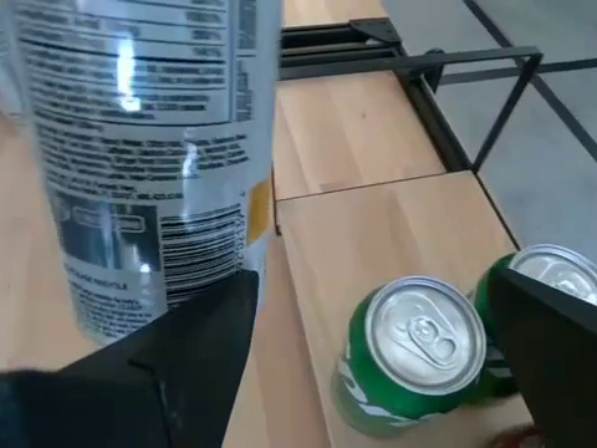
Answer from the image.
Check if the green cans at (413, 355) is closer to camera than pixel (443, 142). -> Yes
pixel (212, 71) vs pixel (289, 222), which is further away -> Pixel (289, 222)
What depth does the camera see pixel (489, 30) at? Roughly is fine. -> 232 centimetres
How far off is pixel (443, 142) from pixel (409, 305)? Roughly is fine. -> 33 centimetres
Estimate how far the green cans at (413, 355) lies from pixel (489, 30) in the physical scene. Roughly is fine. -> 270 centimetres
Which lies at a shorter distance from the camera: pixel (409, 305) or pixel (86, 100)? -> Pixel (86, 100)
